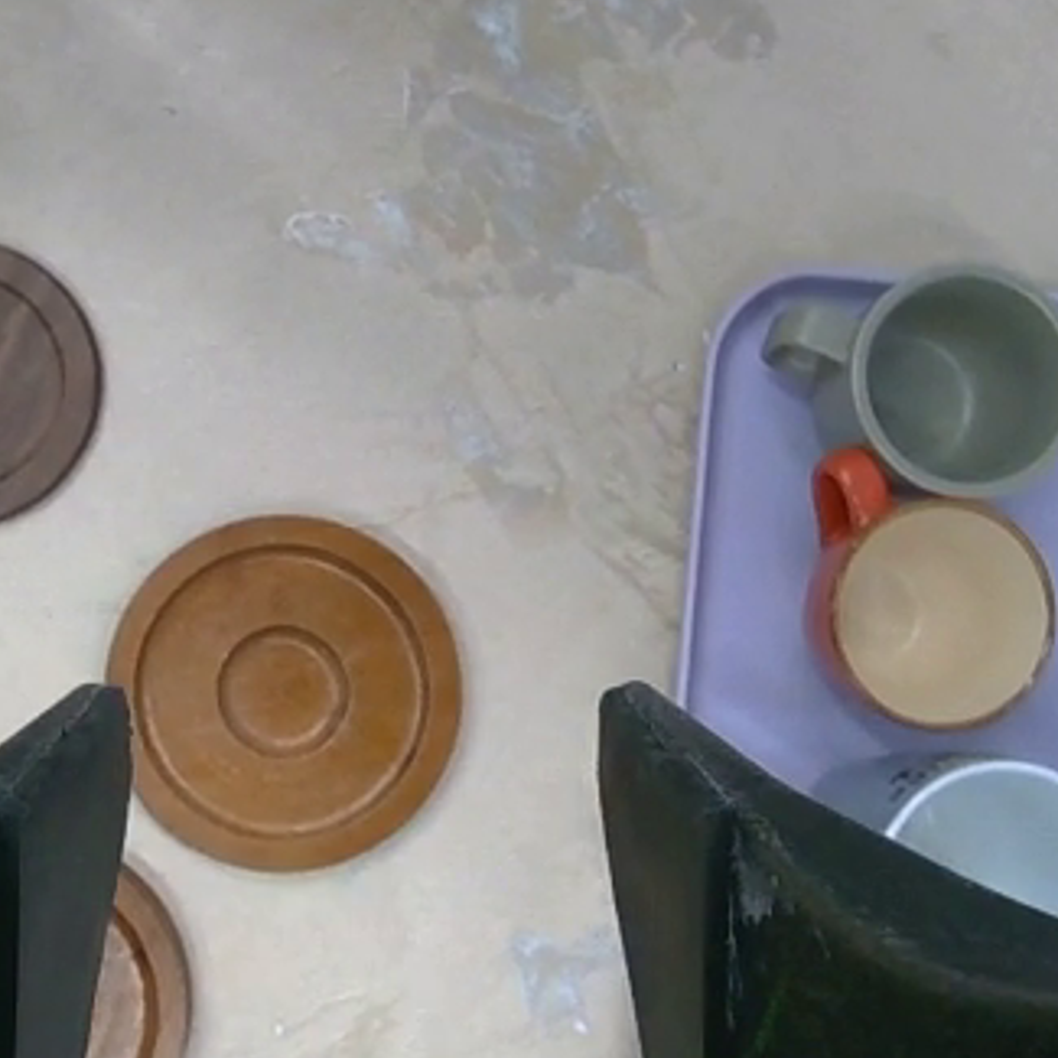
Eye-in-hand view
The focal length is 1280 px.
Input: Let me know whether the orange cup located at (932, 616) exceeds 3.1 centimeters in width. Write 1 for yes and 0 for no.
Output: 1
